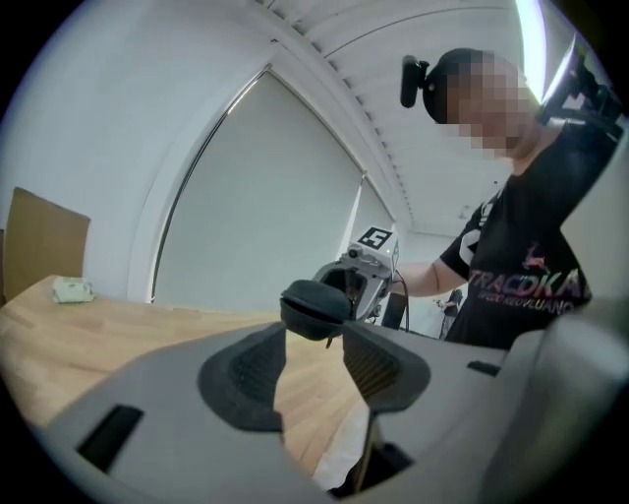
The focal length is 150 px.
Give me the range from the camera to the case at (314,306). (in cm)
Roughly 14.2 cm from the viewpoint.
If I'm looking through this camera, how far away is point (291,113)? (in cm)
Point (291,113) sits about 98.1 cm away.
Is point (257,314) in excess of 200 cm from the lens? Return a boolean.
False
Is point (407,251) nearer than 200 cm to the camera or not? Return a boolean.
False
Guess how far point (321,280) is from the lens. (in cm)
25.4 cm from the camera.
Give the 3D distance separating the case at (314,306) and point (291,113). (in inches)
Roughly 58.8 in in a straight line.
